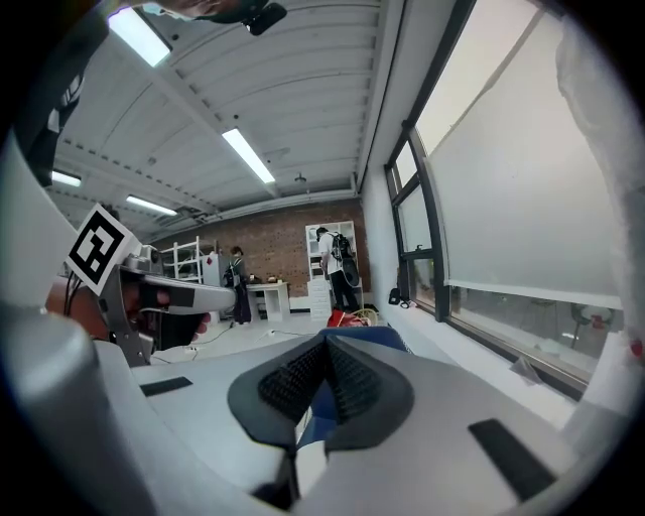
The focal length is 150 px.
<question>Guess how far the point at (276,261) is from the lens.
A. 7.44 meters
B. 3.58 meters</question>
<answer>B</answer>
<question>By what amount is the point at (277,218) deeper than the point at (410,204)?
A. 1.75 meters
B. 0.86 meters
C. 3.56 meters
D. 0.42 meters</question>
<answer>A</answer>
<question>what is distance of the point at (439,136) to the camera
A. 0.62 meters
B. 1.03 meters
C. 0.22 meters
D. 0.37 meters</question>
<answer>B</answer>
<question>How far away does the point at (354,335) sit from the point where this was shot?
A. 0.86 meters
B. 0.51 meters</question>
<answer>B</answer>
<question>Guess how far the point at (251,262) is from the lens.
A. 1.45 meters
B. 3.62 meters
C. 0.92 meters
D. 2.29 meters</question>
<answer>B</answer>
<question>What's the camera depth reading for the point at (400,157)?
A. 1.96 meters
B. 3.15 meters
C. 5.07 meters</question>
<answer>A</answer>
